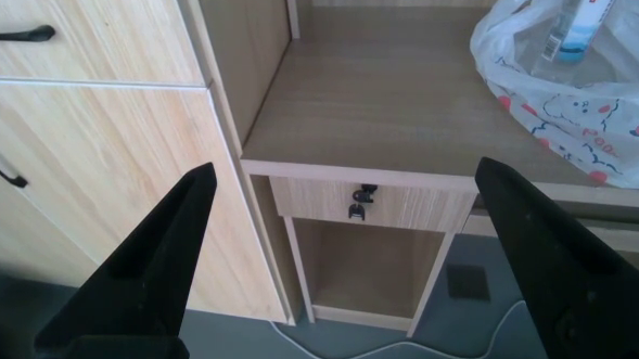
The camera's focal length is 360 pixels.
> How far into the scene is the spot at (x=37, y=315), counting from the camera, in cm?
100.9 cm.
> Depth of the spot at (x=117, y=82) from the viewer, in cm?
40.2 cm.
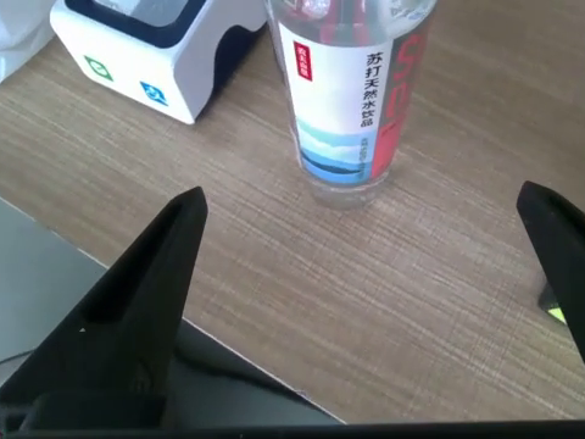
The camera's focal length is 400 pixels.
> How far into the scene is the spot at (x=396, y=283), counting from the camera, in cm?
24.2 cm.
> Depth of the spot at (x=261, y=364) from the viewer, in cm?
23.5 cm.
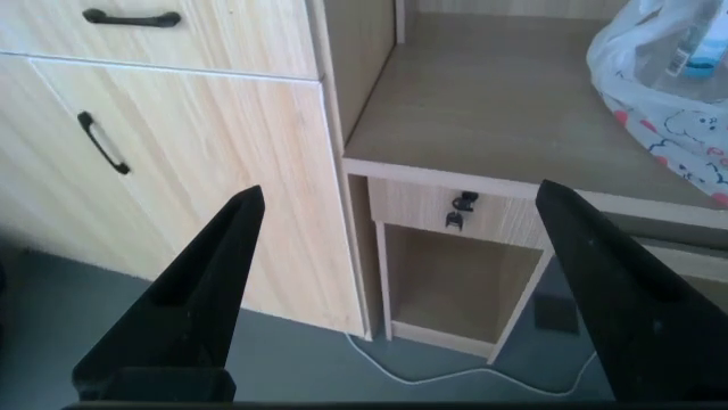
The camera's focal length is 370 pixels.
> How far into the scene is the drawer cabinet @ (x=170, y=137), counting from the camera, in cm?
54.8 cm.
> Depth of the spot at (x=481, y=222) from the viewer, in cm?
53.3 cm.
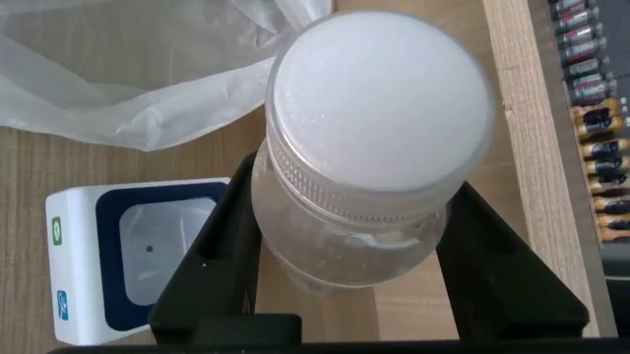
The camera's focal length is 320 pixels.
> How far into the scene is the spot at (x=87, y=189), counting from the camera, in cm?
18.8 cm.
> Depth of the spot at (x=431, y=331) from the viewer, in cm?
36.6 cm.
